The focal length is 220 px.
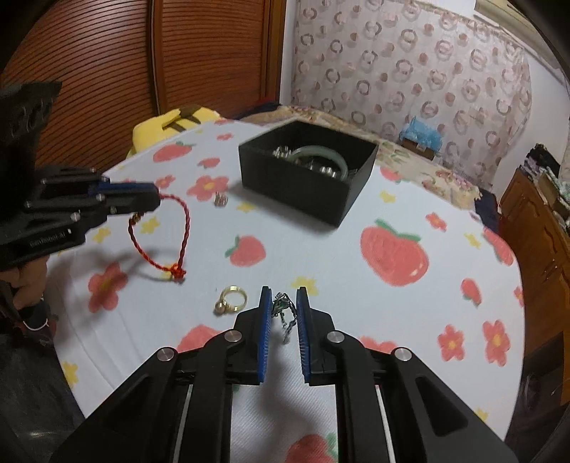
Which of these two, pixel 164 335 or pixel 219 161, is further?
pixel 219 161

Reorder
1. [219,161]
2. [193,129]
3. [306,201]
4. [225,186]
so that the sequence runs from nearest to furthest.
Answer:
[306,201] < [225,186] < [219,161] < [193,129]

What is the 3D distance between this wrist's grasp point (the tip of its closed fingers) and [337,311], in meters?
0.054

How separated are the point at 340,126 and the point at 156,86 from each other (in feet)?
3.521

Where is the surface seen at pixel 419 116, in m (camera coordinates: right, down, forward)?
(1.206, -1.103, 1.440)

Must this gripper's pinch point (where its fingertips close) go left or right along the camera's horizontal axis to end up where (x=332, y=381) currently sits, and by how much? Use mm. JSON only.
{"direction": "right", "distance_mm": 17}

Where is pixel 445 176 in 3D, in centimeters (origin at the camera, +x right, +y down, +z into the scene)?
(90.8, -35.8, 95.0)

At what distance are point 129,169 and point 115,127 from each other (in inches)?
23.91

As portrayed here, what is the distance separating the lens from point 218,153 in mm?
328

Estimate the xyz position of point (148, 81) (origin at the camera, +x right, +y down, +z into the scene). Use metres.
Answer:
(-0.571, -0.671, 0.606)

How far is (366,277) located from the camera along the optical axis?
18.3 cm

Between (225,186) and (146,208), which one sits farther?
(225,186)

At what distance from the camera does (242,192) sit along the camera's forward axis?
0.256m

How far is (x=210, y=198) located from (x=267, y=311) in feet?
0.610

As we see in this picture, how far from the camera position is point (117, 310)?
144mm

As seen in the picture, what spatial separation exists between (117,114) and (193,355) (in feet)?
3.217

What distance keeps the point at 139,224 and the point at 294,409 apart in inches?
9.42

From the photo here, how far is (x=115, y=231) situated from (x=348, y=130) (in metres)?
1.362

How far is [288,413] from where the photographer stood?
0.109 meters

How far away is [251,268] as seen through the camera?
0.185m

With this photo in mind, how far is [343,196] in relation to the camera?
19.0 cm

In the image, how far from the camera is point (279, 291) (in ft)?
0.561

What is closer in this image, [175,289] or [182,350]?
[182,350]

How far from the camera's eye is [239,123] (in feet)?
1.440

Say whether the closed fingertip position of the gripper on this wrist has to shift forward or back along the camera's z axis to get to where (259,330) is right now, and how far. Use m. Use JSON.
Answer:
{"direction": "back", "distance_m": 0.042}

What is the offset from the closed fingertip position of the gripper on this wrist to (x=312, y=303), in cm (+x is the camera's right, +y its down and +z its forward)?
(2.1, 1.3, 3.6)

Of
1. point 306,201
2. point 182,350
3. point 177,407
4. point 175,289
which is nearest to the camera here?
point 177,407
